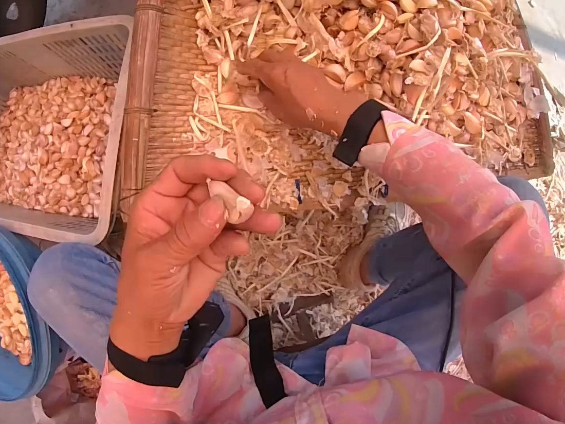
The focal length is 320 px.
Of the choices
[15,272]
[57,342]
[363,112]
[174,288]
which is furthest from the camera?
[57,342]

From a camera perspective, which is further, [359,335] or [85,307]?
[359,335]

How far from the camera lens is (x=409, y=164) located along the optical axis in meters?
0.263

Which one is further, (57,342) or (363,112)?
(57,342)

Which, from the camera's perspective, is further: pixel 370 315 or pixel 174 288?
pixel 370 315

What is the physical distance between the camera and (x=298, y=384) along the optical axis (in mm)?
319

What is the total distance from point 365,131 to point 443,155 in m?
0.076

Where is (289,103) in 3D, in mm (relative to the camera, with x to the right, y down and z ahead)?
(9, -112, 314)

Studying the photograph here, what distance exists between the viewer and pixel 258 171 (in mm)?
380

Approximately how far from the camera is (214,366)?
14.00 inches

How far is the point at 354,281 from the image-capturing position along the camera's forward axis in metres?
0.655

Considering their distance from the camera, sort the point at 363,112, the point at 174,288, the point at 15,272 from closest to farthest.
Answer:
1. the point at 174,288
2. the point at 363,112
3. the point at 15,272

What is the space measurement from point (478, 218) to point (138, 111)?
0.364m

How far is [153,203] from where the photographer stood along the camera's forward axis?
18.3 centimetres

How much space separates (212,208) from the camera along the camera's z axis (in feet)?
0.540

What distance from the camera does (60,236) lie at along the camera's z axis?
1.253 ft

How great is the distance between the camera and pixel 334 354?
0.330m

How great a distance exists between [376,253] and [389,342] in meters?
0.238

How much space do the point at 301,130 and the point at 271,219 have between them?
25.5 centimetres

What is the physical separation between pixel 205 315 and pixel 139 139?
21.8 cm

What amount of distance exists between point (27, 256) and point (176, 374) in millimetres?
325

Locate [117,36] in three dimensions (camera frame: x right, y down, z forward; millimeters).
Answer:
(-271, -305, 425)

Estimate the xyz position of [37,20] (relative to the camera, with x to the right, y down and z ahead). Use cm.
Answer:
(-68.4, -57.0, 57.8)
